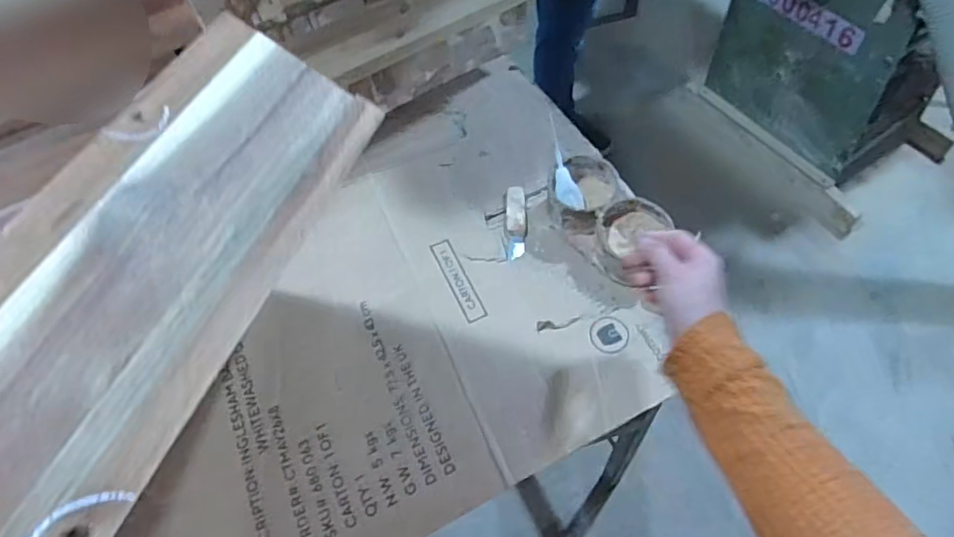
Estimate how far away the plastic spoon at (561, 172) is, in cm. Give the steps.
Edges: (548, 115), (584, 209)
True size across the view ≈ 11.7 cm
Size in pixels = √((584 - 548)² + (209 - 115)²) = 101 px
Focal length ≈ 590 px
Distance from the camera = focal length · true size / size in pixels = 590 · 11.7 / 101 = 68.3 cm
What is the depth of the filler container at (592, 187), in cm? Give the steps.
Edges: (583, 155), (583, 231)
True size across the view ≈ 8.9 cm
Size in pixels = 231 - 155 = 76 px
Distance from the camera = focal length · true size / size in pixels = 590 · 8.9 / 76 = 69.1 cm
